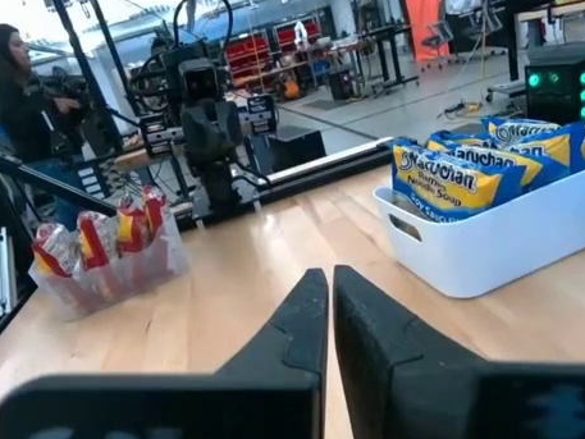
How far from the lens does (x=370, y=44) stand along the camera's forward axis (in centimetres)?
441.6

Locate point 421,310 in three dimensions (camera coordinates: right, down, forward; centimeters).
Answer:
(11.4, 8.0, 36.8)

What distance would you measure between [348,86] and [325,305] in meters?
4.67

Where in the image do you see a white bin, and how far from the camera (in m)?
(515, 234), 0.351 m

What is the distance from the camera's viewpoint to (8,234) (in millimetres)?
682

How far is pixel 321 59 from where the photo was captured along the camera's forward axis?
4.40 meters

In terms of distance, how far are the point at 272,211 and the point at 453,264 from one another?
398mm

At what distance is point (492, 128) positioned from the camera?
446mm

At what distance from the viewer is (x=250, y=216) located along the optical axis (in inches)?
28.38

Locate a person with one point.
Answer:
(17, 94)

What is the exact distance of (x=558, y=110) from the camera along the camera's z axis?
2.74 metres

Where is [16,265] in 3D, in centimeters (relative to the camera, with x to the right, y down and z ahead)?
(-46.4, 7.7, 68.5)

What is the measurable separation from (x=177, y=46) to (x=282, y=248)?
324 millimetres

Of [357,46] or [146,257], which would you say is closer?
[146,257]

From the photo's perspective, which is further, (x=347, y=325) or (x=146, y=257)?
(x=146, y=257)

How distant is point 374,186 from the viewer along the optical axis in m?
0.68

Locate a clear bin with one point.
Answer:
(119, 279)

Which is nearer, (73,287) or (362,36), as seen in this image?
(73,287)

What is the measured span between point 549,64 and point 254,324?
303.9 centimetres

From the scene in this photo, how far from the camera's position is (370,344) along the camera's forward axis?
7.0 cm
